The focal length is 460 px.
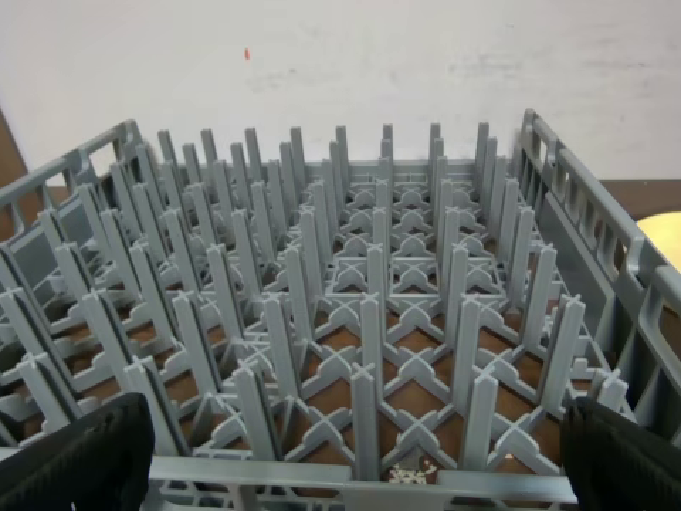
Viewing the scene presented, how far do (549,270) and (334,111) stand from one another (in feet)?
1.208

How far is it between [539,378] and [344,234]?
0.229 meters

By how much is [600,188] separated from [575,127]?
0.856 ft

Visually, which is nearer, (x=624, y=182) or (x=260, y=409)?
(x=260, y=409)

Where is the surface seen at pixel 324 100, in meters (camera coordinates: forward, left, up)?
(0.562, 0.019, 0.189)

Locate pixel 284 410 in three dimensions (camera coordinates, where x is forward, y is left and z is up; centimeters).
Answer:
(28.1, 3.4, -9.4)

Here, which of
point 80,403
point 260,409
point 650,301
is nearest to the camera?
point 260,409

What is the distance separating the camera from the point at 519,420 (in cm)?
25.8

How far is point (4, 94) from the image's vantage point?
60.7 cm

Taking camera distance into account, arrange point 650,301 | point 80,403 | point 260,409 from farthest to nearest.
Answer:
point 80,403
point 650,301
point 260,409

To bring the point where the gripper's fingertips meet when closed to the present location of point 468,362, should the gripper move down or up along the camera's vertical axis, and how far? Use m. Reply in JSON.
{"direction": "down", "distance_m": 0.026}

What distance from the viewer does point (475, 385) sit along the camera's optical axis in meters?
0.191

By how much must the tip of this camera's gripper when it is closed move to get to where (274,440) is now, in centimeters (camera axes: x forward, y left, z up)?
(13.9, 3.6, -6.0)

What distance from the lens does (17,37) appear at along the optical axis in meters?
0.568

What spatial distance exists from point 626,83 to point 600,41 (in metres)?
0.058

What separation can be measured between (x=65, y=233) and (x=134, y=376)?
0.913ft

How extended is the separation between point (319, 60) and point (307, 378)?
385mm

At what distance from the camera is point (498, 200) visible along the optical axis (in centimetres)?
43.6

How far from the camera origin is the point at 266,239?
16.97 inches

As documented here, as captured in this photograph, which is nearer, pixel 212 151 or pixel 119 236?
pixel 119 236

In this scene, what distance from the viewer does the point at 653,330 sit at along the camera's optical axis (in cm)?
24.5

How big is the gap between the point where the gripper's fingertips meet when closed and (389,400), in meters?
0.206

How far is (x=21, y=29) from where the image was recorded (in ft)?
1.846

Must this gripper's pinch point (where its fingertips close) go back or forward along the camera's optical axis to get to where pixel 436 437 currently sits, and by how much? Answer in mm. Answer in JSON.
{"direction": "forward", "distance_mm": 172}

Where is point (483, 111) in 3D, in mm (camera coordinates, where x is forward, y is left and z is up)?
(546, -172, 173)

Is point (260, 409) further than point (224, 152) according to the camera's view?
No

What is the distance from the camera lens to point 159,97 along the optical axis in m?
0.584
